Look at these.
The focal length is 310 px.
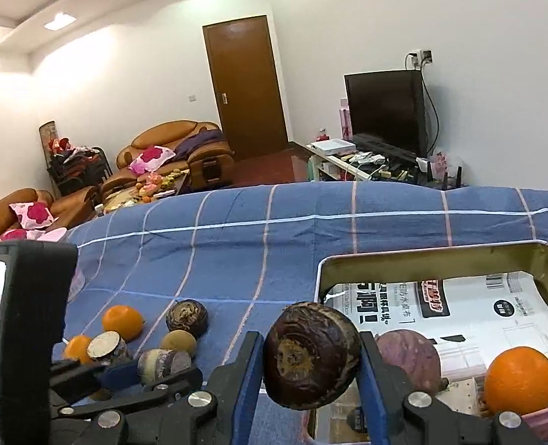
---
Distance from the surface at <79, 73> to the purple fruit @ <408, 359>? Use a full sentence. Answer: The distance separating the purple fruit @ <408, 359> and the surface at <79, 73> is roughly 16.1 feet.
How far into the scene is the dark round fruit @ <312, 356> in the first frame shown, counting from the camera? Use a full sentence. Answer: The z-distance from the camera to the dark round fruit @ <312, 356> in the first frame shown is 0.3 feet.
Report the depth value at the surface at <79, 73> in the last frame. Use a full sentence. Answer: From where the picture was taken, the surface at <79, 73> in the last frame is about 11.2 feet away.
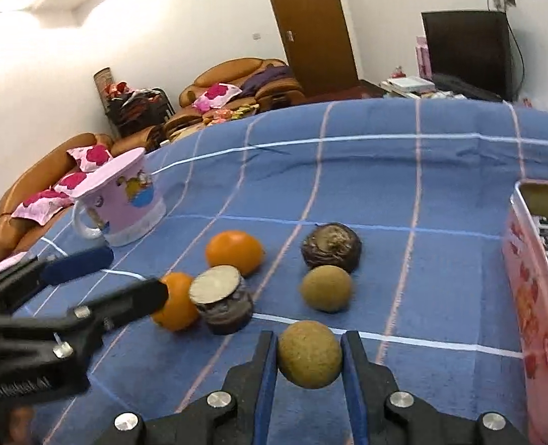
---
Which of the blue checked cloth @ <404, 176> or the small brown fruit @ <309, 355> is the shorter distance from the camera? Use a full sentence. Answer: When the blue checked cloth @ <404, 176> and the small brown fruit @ <309, 355> are compared by distance to the camera, the closer is the small brown fruit.
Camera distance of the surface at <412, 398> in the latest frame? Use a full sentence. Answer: Relative to the camera, the surface at <412, 398> in the latest frame sits at a depth of 0.2 feet.
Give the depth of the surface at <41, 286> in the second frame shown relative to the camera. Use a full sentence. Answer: From where the picture was taken, the surface at <41, 286> in the second frame shown is about 0.5 feet away.
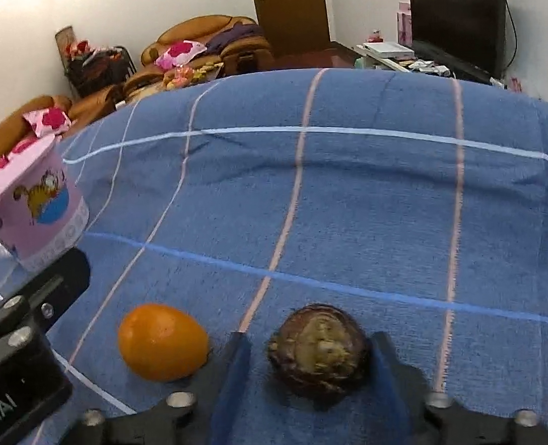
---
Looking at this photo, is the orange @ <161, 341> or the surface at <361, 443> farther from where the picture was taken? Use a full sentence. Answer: Given the orange @ <161, 341> and the surface at <361, 443>, the farther one from the lens is the orange @ <161, 341>.
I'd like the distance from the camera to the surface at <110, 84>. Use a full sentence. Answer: The estimated depth of the surface at <110, 84> from the camera is 10.1 feet.
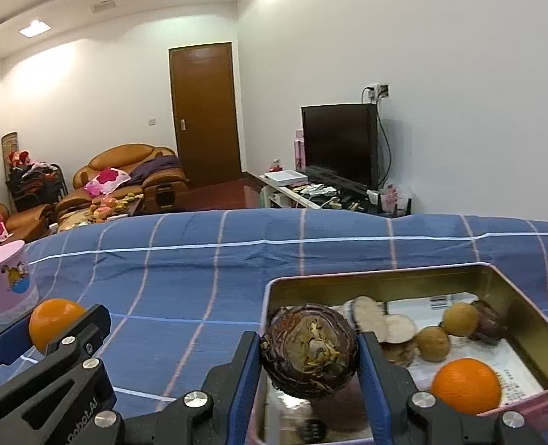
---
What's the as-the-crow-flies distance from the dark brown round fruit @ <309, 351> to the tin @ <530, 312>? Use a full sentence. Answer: The vector from the dark brown round fruit @ <309, 351> to the tin @ <530, 312> has a length of 0.6 feet.
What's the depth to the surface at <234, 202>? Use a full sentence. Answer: From the viewpoint of this photo, the surface at <234, 202> is 11.7 feet away.
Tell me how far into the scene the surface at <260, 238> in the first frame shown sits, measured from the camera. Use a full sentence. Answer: Looking through the camera, the surface at <260, 238> in the first frame shown is about 1.0 feet away.
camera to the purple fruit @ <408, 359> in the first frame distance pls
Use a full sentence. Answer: Looking through the camera, the purple fruit @ <408, 359> in the first frame is about 0.4 feet away.
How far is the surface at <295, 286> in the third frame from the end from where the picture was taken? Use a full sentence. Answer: Measured from the camera, the surface at <295, 286> in the third frame from the end is 0.6 feet away.
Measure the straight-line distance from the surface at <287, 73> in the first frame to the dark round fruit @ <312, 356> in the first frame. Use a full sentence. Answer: The Euclidean distance from the surface at <287, 73> in the first frame to the dark round fruit @ <312, 356> in the first frame measures 14.0 feet.
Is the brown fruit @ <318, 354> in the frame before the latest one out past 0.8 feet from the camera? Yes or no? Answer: no
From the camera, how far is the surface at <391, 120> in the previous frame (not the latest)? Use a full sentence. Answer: The estimated depth of the surface at <391, 120> in the previous frame (not the latest) from the camera is 0.5 feet.
